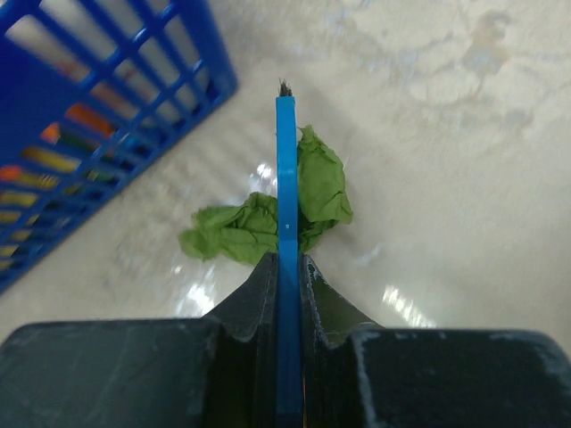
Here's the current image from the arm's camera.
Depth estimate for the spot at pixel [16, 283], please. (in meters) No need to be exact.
0.27 m
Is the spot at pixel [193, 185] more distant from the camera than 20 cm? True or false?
True
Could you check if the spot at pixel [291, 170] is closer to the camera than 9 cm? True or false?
False
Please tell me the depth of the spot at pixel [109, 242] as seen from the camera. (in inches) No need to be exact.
10 in
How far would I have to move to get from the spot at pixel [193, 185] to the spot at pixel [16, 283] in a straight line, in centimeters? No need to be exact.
16 cm
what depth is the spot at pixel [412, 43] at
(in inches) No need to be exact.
9 in
